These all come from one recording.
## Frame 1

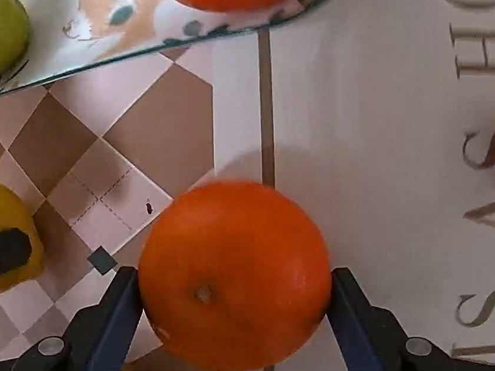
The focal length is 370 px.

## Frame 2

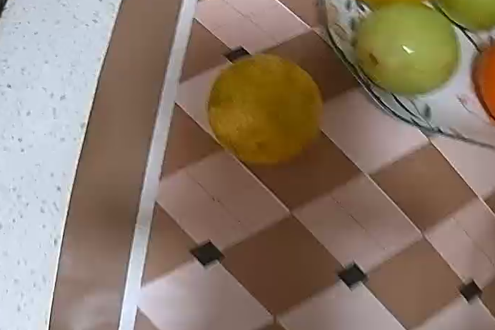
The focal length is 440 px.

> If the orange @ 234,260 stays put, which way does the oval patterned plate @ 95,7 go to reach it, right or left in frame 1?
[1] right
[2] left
1
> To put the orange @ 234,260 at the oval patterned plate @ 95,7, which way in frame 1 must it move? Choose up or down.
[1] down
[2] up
2
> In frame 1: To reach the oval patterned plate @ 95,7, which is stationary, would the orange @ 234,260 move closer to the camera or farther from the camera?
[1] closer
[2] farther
2
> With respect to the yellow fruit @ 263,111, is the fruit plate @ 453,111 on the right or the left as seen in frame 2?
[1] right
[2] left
1
